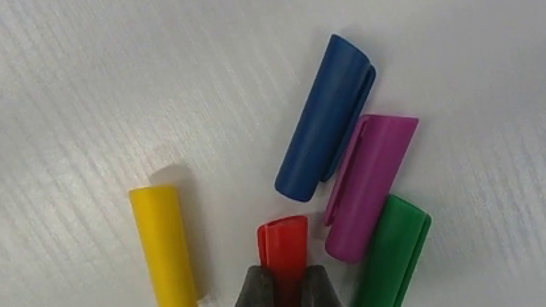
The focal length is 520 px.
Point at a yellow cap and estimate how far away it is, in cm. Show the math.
Position in the image: (155, 203)
Endpoints: (148, 262), (186, 252)
Size in pixels = sqrt((186 - 148)^2 + (262 - 252)^2) = 39 px
Real size: about 1.1 cm
Depth = focal length * real size / size in pixels = 520 * 1.1 / 39 = 14.7 cm
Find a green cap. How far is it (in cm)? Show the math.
Position in the image: (404, 225)
Endpoints: (366, 259), (410, 275)
Size in pixels = sqrt((410 - 366)^2 + (275 - 259)^2) = 47 px
Real size: about 1.3 cm
Depth = focal length * real size / size in pixels = 520 * 1.3 / 47 = 14.4 cm
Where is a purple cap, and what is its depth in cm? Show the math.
Position in the image: (380, 140)
Endpoints: (334, 256), (390, 116)
Size in pixels = sqrt((390 - 334)^2 + (256 - 116)^2) = 151 px
Real size: about 3.9 cm
Depth = focal length * real size / size in pixels = 520 * 3.9 / 151 = 13.4 cm
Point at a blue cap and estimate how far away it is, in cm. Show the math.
Position in the image: (345, 77)
Endpoints: (298, 199), (356, 49)
Size in pixels = sqrt((356 - 298)^2 + (199 - 49)^2) = 161 px
Real size: about 4.0 cm
Depth = focal length * real size / size in pixels = 520 * 4.0 / 161 = 12.9 cm
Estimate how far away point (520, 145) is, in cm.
13.8
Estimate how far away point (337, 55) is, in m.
0.12
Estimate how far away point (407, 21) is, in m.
0.13
